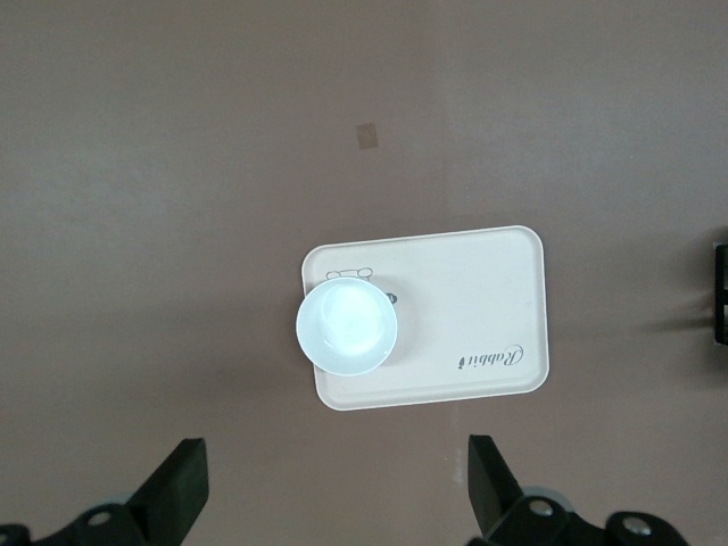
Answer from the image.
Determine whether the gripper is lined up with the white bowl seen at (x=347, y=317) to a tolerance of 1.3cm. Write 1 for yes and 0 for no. 0
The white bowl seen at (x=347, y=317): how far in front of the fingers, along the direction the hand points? 39.1cm.
